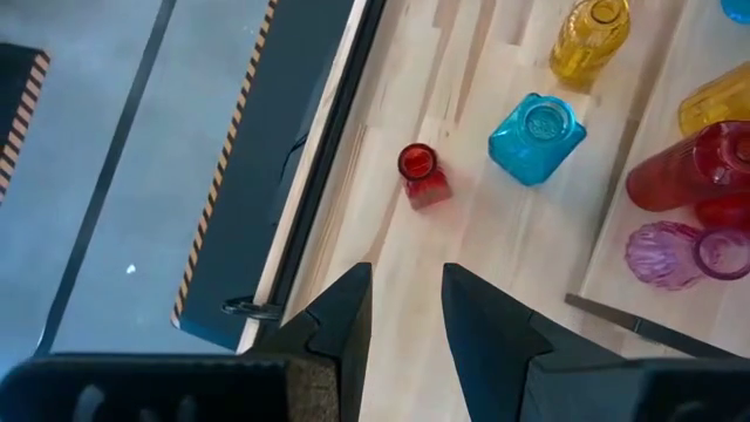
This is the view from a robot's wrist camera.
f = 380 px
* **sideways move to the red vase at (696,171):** right: 21.6 cm
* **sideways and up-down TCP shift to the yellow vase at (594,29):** right: 19.5 cm and up: 9.8 cm
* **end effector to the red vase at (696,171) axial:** 16.5 cm
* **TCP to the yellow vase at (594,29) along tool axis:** 29.8 cm
